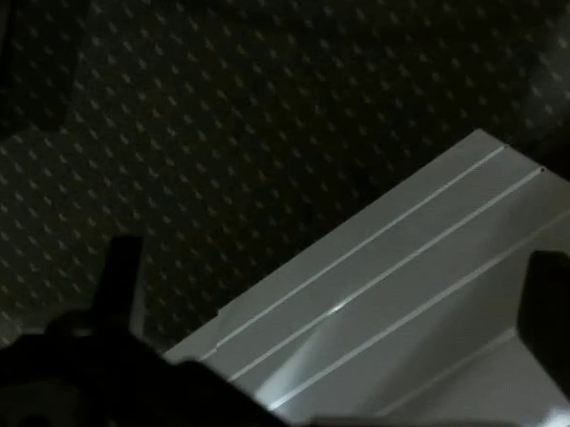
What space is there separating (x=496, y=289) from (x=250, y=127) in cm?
45.3

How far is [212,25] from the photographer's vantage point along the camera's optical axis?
81.8 cm

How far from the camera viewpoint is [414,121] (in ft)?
2.836

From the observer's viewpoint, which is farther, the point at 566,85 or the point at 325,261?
the point at 566,85

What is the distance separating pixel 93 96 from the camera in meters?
0.841

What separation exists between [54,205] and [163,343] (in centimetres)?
24.0

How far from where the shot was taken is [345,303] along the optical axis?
60.8 cm

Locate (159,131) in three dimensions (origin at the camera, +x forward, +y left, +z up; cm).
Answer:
(85.9, 15.7, 10.2)

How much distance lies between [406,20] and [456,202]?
0.934 feet

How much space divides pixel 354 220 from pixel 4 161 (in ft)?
1.460

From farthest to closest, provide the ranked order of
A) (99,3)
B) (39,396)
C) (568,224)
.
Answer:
(99,3) → (568,224) → (39,396)

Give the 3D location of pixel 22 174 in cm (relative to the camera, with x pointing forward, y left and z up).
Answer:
(86.8, 33.6, 5.0)

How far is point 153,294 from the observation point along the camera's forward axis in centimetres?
93.3

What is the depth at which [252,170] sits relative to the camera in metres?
0.880

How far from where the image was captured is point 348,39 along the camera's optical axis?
32.62 inches

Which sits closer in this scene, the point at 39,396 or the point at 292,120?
the point at 39,396

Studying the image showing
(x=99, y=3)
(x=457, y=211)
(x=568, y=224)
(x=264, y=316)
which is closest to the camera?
(x=568, y=224)

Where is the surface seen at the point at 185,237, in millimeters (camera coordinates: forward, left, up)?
(908, 131, -31)

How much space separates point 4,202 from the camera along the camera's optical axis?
878 millimetres

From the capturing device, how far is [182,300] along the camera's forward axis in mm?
937

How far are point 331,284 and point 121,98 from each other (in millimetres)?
367

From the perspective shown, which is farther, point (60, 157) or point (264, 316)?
point (60, 157)

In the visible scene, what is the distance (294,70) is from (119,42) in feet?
0.698
